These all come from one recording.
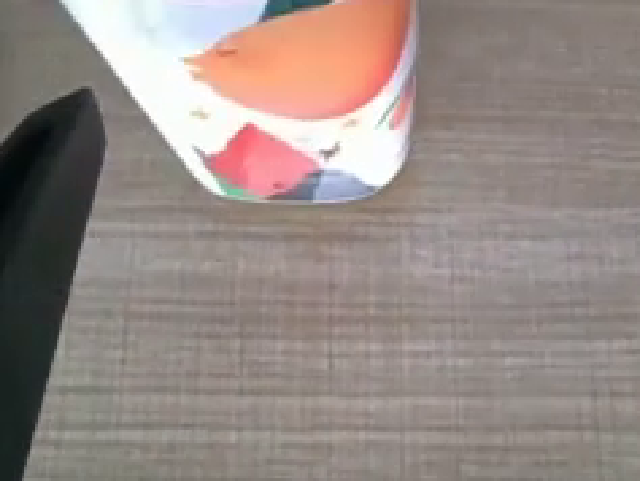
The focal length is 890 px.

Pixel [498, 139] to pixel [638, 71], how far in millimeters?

The 3D distance between pixel [498, 139] and pixel [638, 71] comes to 43 mm.

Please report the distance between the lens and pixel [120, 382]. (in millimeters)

The camera sees pixel [120, 382] at a depth of 219 mm.

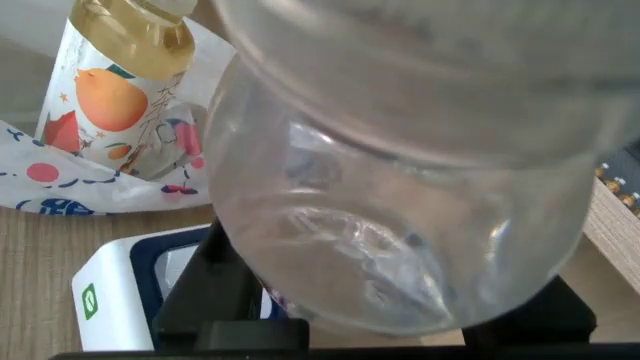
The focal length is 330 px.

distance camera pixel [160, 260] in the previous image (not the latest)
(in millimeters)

The photo places pixel [160, 260] in the previous image (not the latest) at a depth of 226 mm.

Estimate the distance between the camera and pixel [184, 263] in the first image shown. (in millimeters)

In camera coordinates, pixel [184, 263] in the first image shown has a depth of 225 mm.

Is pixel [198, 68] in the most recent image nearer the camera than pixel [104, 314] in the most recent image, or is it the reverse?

Between pixel [198, 68] in the most recent image and pixel [104, 314] in the most recent image, the one that comes first in depth is pixel [104, 314] in the most recent image.

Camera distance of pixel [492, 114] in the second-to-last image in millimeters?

Pixel [492, 114] in the second-to-last image appears at a camera distance of 228 mm.

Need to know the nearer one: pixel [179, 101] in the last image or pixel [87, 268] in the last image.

Between pixel [179, 101] in the last image and pixel [87, 268] in the last image, the lens is nearest to pixel [87, 268] in the last image.

